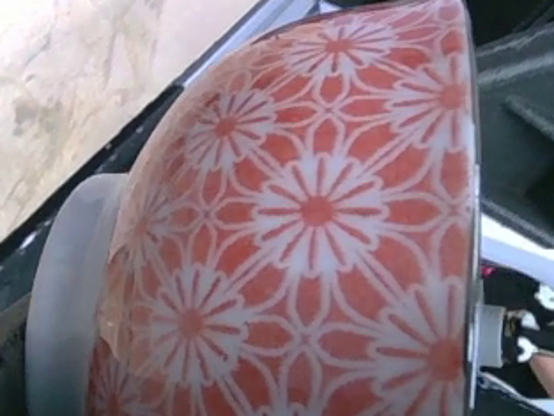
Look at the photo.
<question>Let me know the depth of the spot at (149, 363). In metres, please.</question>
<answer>Around 0.082 m</answer>
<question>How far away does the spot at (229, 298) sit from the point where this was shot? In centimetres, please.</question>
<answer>Around 7.8 cm</answer>
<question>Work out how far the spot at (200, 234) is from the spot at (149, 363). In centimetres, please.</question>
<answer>Around 1.5 cm</answer>
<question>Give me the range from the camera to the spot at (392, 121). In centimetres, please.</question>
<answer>Around 8.3 cm</answer>
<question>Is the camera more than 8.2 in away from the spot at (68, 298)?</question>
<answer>No</answer>
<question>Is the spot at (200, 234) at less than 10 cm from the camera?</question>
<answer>Yes</answer>
